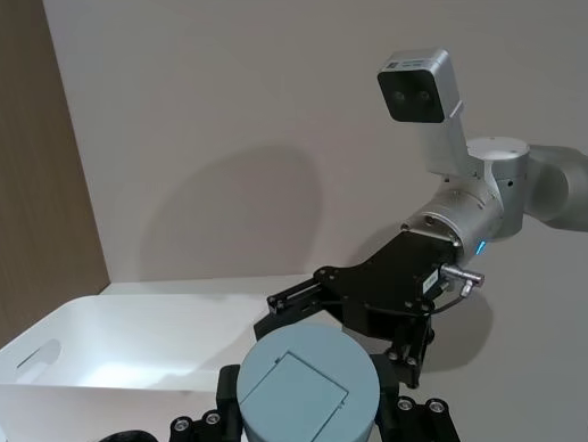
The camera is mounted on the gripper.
Tell me the distance from the viewpoint to the spot at x=362, y=63.
The depth is 74.9 centimetres.

camera to the spot at x=282, y=132 distance pls
The camera is 79.6 centimetres from the spot at x=282, y=132.

Distance from camera: which is greater, the spot at x=449, y=129 or the spot at x=304, y=201?
The spot at x=304, y=201 is further away.

Estimate the distance between the camera and the spot at x=571, y=188.
The spot at x=571, y=188 sits about 37.6 centimetres away.

what depth is the spot at x=566, y=23 at
The depth is 70.7 centimetres.

How far is the spot at x=248, y=30 from me, looking through this camera?
Depth: 74.6 centimetres.

